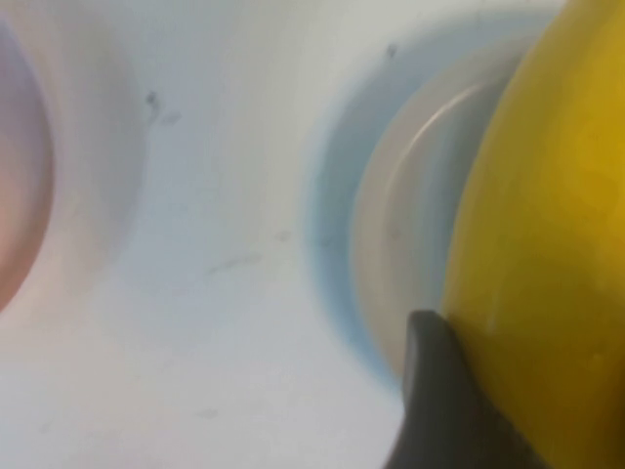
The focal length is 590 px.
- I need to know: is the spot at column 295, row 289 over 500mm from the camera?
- No.
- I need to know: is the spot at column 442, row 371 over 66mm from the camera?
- Yes.
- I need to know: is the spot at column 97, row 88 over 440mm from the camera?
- No.
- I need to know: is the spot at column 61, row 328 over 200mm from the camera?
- Yes.
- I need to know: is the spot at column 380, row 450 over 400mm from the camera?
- No.
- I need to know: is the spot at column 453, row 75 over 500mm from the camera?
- No.
